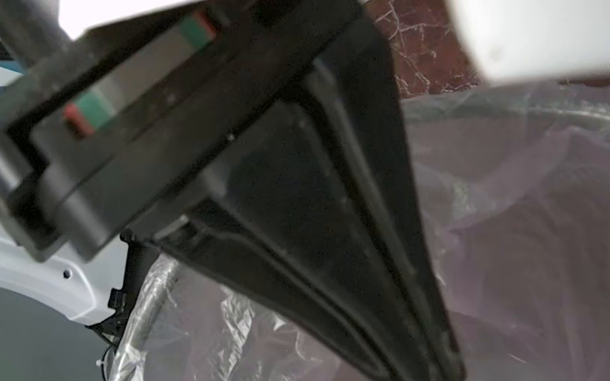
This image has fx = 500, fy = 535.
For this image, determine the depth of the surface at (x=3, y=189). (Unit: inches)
The depth is 2.7 inches.
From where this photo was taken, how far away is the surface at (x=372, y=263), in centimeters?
I'd estimate 10.6 centimeters.
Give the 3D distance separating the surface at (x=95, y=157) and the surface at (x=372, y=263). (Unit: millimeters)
About 59 millimeters apart.
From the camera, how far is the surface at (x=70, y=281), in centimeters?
About 32.2 centimeters from the camera.
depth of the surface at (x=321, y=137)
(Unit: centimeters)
Estimated at 10.5 centimeters.
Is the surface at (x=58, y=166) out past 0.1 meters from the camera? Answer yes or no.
No
